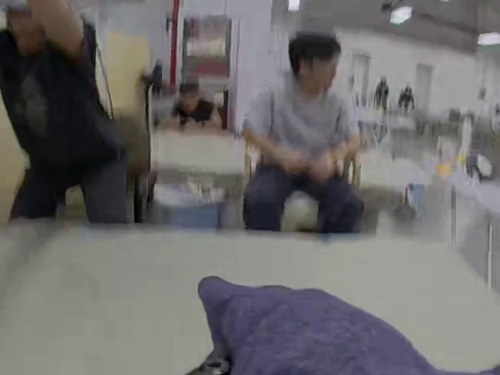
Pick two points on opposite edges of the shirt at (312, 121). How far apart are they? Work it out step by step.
Actual span ≈ 50.5 cm
Edges: (256, 97), (350, 138)
Span in pixels = √((350 - 256)² + (138 - 97)²) = 103 px
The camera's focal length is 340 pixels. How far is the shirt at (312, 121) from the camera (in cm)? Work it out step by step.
Distance = focal length × actual span / span in pixels = 340 × 50.5 / 103 = 166.7 cm
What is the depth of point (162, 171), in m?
1.997
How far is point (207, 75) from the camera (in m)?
3.698
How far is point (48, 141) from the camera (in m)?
1.059
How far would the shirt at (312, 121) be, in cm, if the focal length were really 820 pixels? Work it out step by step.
Distance = focal length × actual span / span in pixels = 820 × 50.5 / 103 = 402.0 cm
